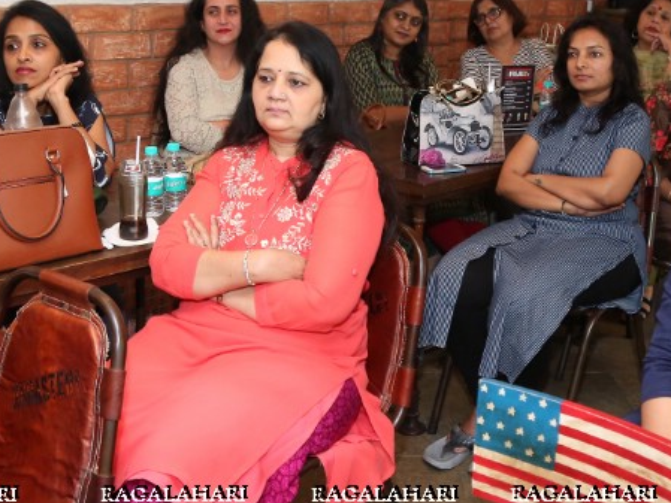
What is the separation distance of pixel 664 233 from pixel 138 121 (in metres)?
2.06

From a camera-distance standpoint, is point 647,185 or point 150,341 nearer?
point 150,341

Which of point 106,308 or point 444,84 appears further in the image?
point 444,84

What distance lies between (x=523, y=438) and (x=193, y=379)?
84 cm

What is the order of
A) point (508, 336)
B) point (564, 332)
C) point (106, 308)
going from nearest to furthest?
point (106, 308), point (508, 336), point (564, 332)

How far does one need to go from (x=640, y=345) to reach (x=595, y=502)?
234cm

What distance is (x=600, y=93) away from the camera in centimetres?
335

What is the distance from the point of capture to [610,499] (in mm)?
1463

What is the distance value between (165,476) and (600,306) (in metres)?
1.73

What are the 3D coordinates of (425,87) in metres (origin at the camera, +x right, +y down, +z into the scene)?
(0.40, -0.73, 4.65)

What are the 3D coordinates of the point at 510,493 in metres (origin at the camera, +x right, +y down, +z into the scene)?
(0.26, 0.35, 1.56)

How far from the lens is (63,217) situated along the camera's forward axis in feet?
7.78

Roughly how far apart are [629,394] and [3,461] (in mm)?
2318

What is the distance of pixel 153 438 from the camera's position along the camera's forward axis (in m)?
2.01

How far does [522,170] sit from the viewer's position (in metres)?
3.39

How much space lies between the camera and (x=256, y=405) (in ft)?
6.82

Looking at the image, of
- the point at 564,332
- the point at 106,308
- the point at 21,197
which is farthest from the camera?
the point at 564,332

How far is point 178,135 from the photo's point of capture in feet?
12.9

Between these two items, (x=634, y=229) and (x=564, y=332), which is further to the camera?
(x=564, y=332)

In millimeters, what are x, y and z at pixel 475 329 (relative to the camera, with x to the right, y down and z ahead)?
(431, 235, 3255)

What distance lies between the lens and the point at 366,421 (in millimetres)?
2252

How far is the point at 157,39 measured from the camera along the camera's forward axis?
412 centimetres

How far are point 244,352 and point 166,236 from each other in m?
0.33
